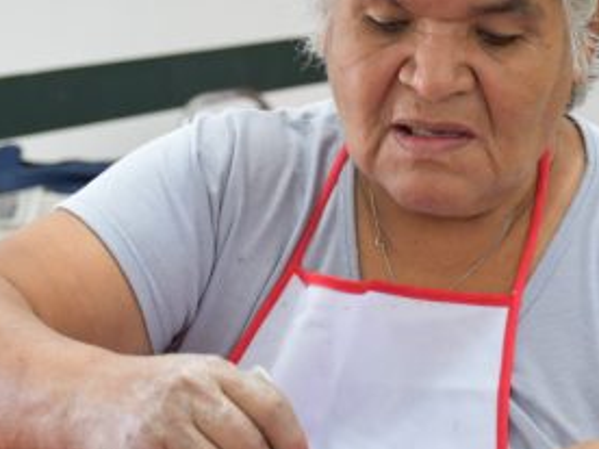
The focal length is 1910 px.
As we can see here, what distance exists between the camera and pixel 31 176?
14.1 ft

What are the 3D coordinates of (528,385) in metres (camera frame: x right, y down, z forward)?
(0.18, 0.13, 1.52)

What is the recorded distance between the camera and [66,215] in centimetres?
159

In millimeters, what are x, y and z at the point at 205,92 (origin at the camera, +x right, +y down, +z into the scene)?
(-252, -356, 5178)

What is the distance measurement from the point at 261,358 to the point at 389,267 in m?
0.13

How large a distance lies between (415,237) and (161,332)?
225 mm

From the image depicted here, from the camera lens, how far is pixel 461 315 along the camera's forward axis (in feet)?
5.04

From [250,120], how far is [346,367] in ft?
0.81

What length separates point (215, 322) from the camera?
163 cm

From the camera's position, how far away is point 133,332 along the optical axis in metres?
1.57

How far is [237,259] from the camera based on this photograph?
1618 millimetres

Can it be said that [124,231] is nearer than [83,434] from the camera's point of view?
No

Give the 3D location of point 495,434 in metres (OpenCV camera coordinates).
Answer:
(0.15, 0.17, 1.50)

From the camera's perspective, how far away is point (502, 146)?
4.79ft

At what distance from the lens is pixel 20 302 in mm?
1474

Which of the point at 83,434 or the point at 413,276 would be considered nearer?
the point at 83,434

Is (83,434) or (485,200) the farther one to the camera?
(485,200)

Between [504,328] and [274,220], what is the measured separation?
226mm

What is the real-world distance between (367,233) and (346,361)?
128mm

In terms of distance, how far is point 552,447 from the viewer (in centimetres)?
151

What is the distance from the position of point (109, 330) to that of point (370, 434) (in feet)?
0.74
